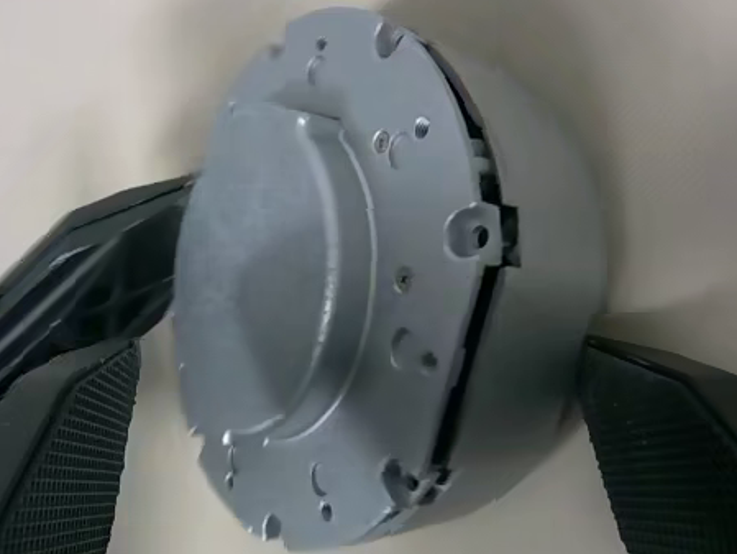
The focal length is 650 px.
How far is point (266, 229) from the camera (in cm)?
11.0
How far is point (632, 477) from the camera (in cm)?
8.0
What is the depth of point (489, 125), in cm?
8.2
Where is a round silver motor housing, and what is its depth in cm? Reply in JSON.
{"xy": [393, 263], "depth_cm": 8.8}
